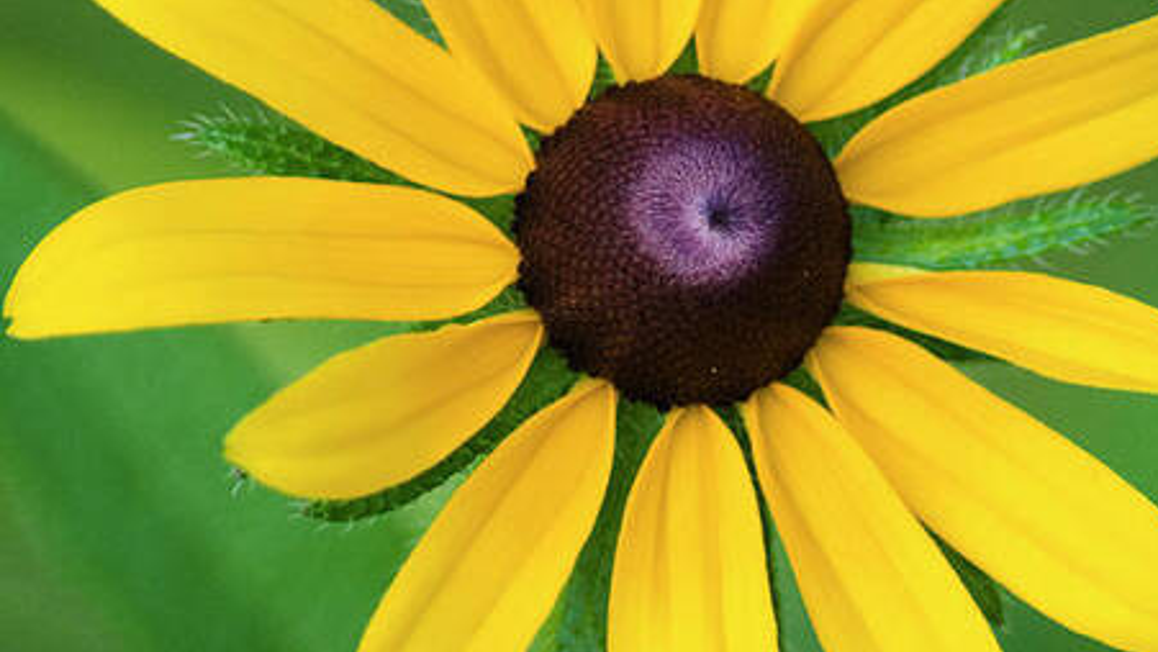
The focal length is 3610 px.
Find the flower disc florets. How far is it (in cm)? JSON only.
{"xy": [684, 240], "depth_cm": 17.6}
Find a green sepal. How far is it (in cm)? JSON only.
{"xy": [591, 583], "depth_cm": 17.3}
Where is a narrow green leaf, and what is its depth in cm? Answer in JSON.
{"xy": [1002, 232], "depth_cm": 17.7}
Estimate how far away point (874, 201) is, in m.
0.178
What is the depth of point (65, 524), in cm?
19.6
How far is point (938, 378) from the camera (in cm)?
17.4
